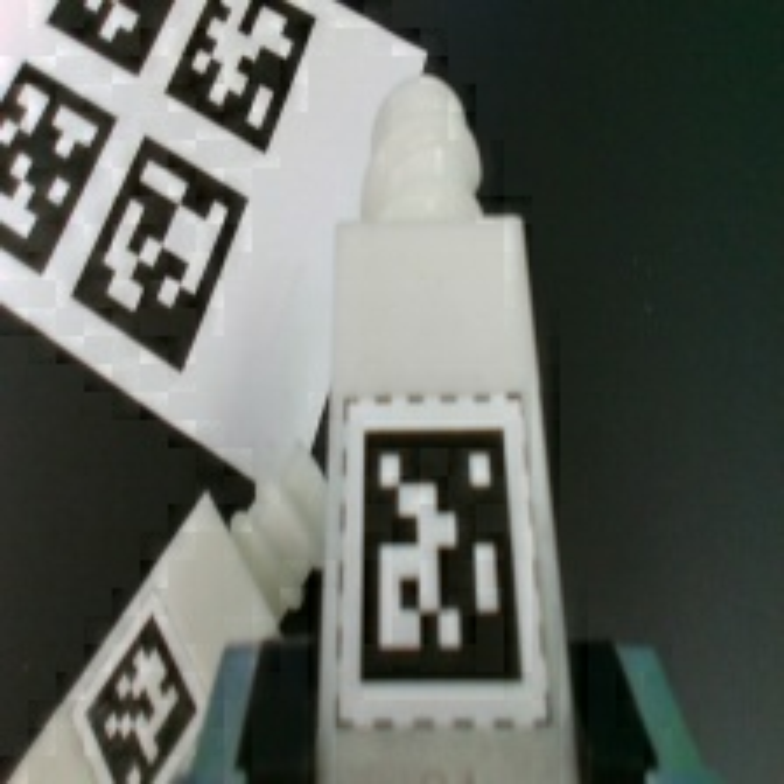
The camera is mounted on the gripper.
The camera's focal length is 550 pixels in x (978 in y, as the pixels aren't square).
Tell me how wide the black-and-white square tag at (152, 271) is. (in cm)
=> Looks like 4.5 cm.
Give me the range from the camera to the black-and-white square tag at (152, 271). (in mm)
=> About 207 mm.
